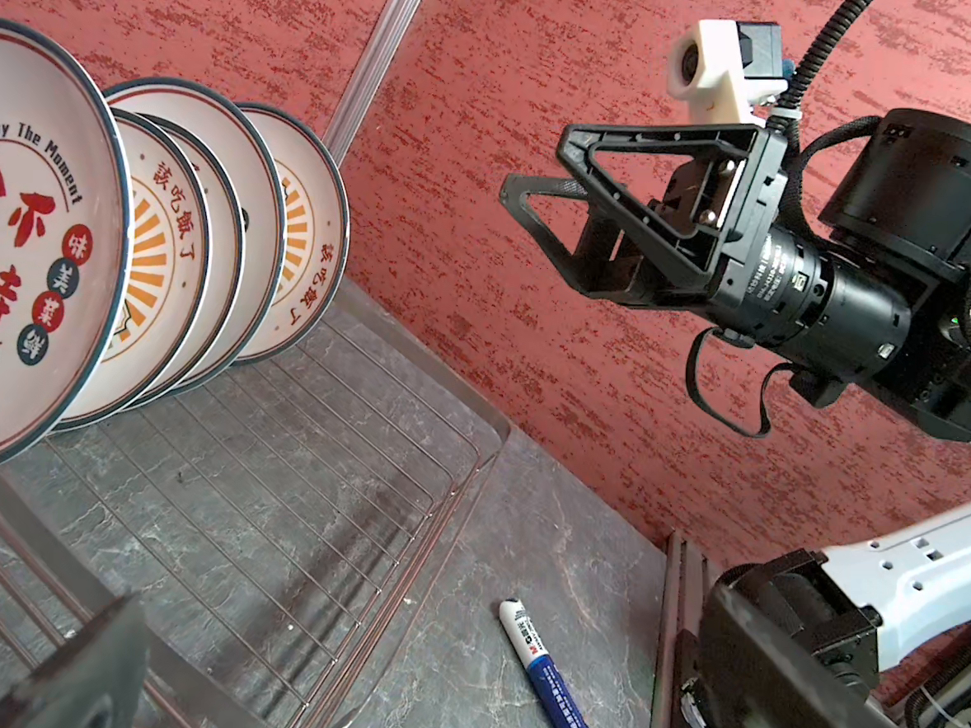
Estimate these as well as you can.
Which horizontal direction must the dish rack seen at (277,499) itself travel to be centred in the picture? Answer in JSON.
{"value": "right"}
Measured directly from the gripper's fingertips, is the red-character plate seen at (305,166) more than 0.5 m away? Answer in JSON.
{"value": false}
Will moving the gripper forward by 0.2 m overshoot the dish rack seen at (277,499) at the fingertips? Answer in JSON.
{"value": false}
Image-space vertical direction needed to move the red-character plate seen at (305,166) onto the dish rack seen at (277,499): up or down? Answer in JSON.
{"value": "down"}
